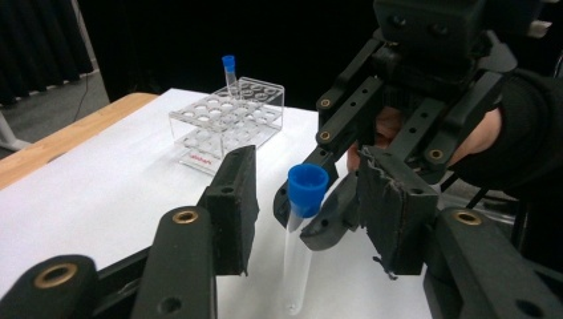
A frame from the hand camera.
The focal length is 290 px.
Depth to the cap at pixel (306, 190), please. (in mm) 116 millimeters
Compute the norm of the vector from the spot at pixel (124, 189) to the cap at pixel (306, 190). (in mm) 302 millimeters
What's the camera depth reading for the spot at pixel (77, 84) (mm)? 2167 millimeters
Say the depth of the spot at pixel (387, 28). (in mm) 152 millimeters
